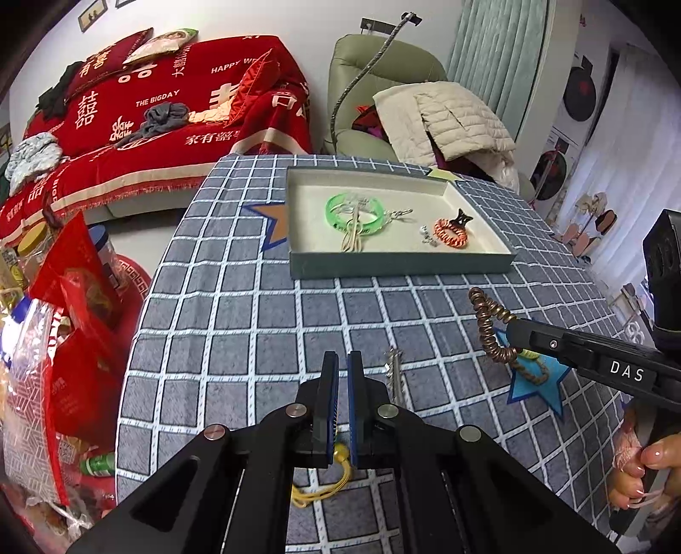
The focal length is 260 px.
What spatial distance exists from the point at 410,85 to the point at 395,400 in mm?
1080

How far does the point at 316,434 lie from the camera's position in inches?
2.79

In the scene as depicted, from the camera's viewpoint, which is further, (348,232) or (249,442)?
(348,232)

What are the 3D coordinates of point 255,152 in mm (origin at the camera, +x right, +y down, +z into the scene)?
(-325, -513, 835)

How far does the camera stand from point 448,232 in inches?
13.83

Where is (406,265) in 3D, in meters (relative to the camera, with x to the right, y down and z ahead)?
(0.066, -0.027, 0.269)

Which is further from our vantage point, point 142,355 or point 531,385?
point 531,385

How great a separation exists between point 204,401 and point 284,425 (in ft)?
0.431

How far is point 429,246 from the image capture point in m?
0.322

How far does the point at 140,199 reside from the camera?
0.884m

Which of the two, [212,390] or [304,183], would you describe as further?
[304,183]

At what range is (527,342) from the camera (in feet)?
0.466

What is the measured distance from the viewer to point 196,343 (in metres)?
0.192

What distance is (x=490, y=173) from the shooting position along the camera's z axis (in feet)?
2.501

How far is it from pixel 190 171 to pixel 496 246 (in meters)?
1.062

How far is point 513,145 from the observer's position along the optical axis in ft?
2.440

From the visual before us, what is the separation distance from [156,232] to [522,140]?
205.6 centimetres

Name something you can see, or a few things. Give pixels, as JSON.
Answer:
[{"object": "bead", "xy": [338, 451]}]
